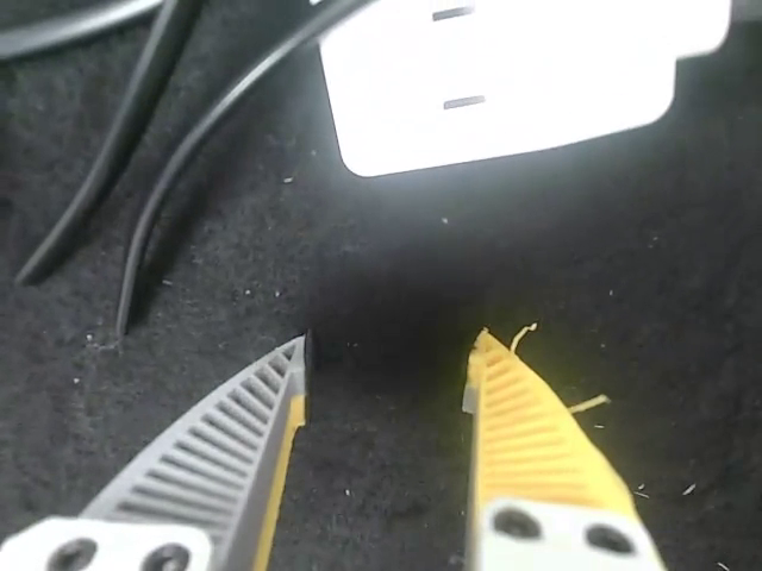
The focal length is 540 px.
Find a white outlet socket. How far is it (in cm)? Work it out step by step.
Position in the image: (512, 77)
Opposite edges: (329, 95), (725, 34)
Apparent size = sqrt((725 - 329)**2 + (95 - 34)**2) = 401 px
Physical size ~ 5.7 cm
Distance = focal length * physical size / apparent size = 540 * 5.7 / 401 = 7.7 cm
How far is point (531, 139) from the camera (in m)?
0.08
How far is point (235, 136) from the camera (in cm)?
10.3
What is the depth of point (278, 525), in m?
0.14
